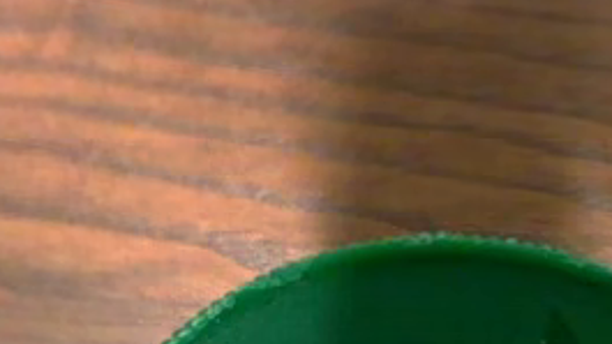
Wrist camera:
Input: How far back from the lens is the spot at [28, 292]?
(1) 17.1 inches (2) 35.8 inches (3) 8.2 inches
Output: 3
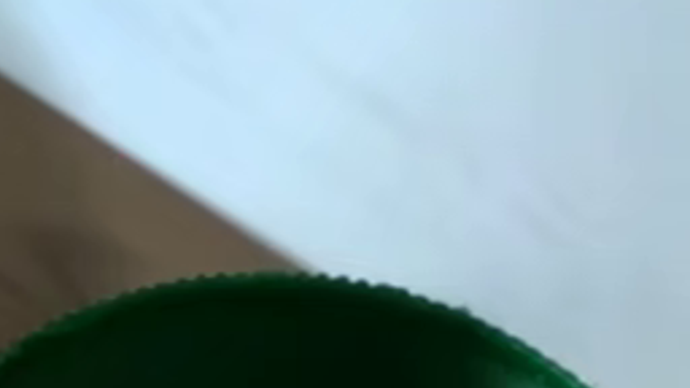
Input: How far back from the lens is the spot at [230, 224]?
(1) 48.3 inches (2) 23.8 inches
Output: 2
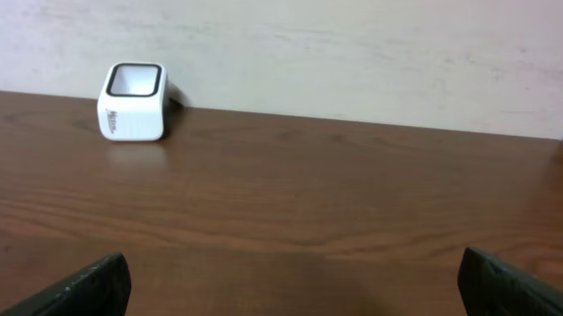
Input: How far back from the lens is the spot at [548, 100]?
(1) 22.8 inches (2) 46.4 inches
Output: 1
